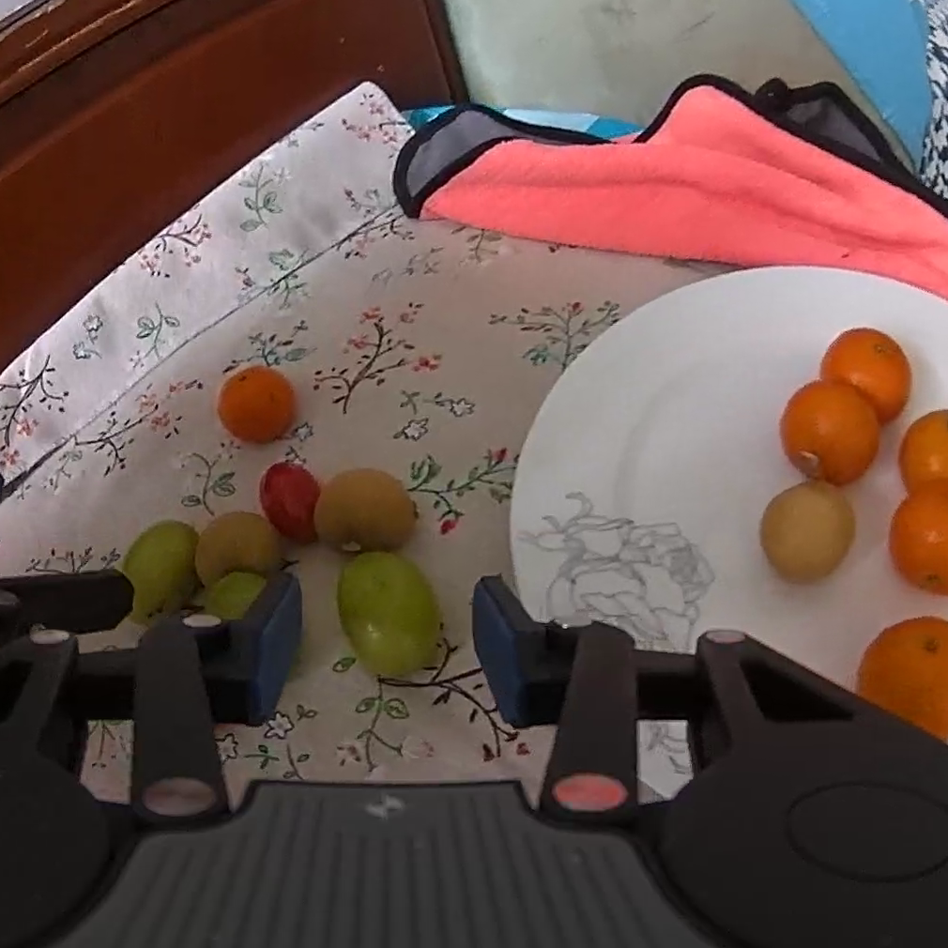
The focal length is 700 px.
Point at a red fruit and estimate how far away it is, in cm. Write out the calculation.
Location: (290, 500)
Endpoints: (285, 537), (292, 462)
Size in pixels = sqrt((292 - 285)^2 + (537 - 462)^2) = 75 px
Real size: about 2.5 cm
Distance = focal length * real size / size in pixels = 700 * 2.5 / 75 = 23.3 cm
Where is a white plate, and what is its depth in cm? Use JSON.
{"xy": [656, 397], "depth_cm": 21.9}
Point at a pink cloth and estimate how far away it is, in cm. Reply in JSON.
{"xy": [703, 191], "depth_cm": 26.0}
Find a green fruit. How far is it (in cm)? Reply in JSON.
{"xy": [389, 610], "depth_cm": 18.2}
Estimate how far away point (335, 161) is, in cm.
37.6
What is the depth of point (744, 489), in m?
0.190
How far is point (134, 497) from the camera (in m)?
0.273
